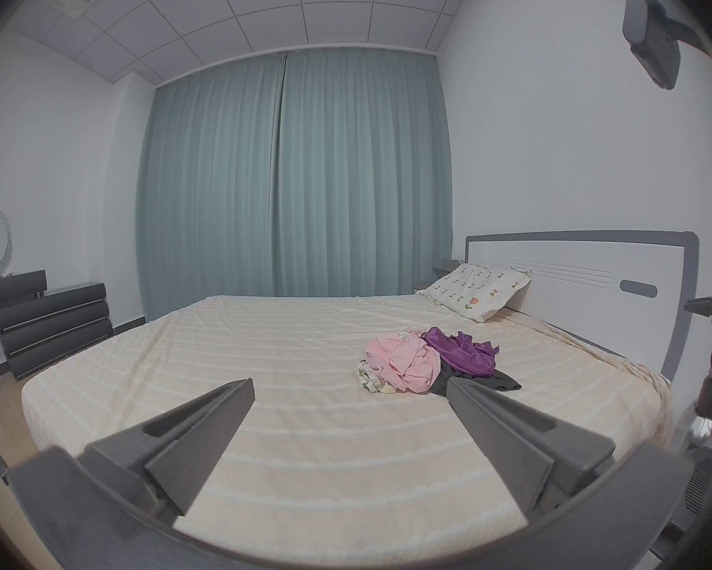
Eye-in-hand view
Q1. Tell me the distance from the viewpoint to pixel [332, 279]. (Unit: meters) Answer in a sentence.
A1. The z-distance from the camera to pixel [332, 279] is 1.85 metres.

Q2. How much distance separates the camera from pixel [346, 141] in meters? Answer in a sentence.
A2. Measured from the camera, pixel [346, 141] is 1.66 metres away.

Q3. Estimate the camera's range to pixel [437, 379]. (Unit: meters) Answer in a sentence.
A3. The camera is separated from pixel [437, 379] by 0.50 metres.

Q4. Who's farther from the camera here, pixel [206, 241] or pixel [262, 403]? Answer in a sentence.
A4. Of pixel [206, 241] and pixel [262, 403], the one with the larger depth is pixel [206, 241].

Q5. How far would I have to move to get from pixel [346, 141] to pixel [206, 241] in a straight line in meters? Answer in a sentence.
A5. Measured point to point, pixel [346, 141] and pixel [206, 241] are 1.58 metres apart.

